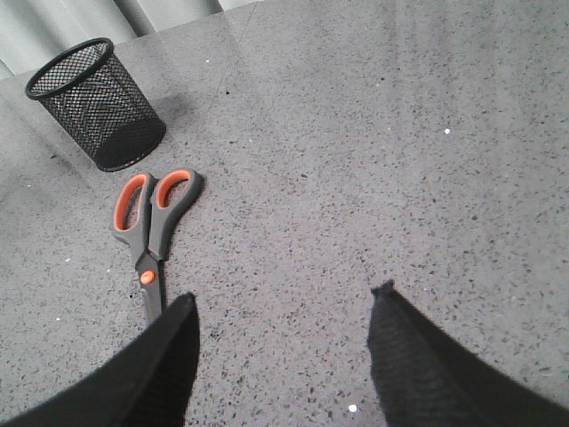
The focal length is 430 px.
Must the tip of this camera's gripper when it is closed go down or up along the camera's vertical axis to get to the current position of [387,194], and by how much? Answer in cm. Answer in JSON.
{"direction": "up", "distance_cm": 3.8}

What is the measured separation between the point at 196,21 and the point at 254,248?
1.545 feet

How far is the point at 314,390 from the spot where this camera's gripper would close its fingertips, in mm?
121

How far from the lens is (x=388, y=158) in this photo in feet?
1.020

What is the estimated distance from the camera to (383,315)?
0.331 feet

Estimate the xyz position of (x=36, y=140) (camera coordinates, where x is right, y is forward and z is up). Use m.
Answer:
(-0.323, 0.566, 0.082)

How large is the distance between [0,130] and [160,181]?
416mm

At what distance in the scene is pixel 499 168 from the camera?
0.270m

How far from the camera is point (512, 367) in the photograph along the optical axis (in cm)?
19.5

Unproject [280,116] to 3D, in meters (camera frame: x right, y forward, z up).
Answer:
(-0.007, 0.400, 0.081)

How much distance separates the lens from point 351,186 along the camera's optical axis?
306mm

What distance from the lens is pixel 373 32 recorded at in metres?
0.439

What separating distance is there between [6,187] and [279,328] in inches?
16.50

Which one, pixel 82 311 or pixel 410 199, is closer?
pixel 410 199

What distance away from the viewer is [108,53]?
394 mm

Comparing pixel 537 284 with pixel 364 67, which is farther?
pixel 364 67

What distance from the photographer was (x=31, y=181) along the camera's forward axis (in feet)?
1.621

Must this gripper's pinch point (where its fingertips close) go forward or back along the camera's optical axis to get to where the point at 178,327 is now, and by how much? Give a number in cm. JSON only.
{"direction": "back", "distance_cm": 2.6}

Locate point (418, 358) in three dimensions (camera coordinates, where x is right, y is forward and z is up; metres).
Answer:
(0.024, 0.081, -0.029)

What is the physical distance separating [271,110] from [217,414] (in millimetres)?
269

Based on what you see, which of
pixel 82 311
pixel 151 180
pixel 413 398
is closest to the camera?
pixel 413 398

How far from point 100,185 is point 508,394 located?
1.411 ft

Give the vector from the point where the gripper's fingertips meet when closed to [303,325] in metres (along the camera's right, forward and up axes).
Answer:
(0.008, 0.129, -0.036)

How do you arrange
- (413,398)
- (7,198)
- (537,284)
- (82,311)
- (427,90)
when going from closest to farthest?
(413,398)
(537,284)
(82,311)
(427,90)
(7,198)

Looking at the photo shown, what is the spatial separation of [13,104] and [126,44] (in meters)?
0.202

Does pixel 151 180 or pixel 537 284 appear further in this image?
pixel 151 180

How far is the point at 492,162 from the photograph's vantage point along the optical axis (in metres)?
0.275
